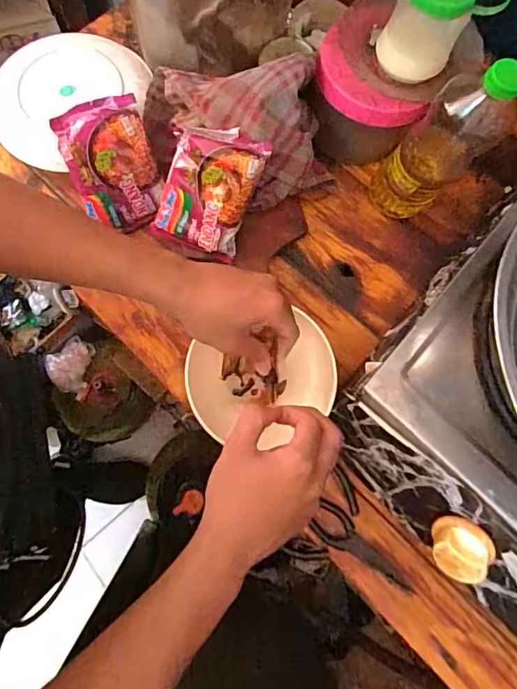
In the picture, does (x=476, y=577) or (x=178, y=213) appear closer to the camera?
(x=476, y=577)

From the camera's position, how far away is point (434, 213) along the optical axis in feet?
2.020

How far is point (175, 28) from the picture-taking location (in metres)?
0.501

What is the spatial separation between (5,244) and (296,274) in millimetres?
331

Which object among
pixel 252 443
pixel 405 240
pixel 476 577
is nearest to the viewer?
pixel 252 443

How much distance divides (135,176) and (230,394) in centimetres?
26.7

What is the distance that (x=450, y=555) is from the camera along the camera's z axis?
18.33 inches

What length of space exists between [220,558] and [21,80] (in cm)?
53.1

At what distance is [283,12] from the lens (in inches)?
20.08

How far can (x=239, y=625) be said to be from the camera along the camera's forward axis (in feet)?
3.855

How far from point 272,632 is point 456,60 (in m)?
1.125

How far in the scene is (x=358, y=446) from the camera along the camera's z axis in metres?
0.494

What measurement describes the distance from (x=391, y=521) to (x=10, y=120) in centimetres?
60.7

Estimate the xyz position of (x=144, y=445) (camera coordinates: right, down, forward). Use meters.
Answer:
(-0.327, 0.246, 1.398)

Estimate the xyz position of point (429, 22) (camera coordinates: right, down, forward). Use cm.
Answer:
(15.8, -30.2, 39.5)

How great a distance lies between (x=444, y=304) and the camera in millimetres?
472

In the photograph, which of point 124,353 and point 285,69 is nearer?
point 285,69

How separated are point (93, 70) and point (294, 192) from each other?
29.2cm

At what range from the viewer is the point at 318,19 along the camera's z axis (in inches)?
21.85

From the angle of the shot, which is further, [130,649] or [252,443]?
[252,443]

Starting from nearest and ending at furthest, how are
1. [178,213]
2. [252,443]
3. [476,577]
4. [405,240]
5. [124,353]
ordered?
[252,443] < [476,577] < [178,213] < [405,240] < [124,353]

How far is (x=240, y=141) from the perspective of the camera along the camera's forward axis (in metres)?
0.474

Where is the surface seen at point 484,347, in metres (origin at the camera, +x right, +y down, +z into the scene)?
(0.208, -0.009, 0.472)
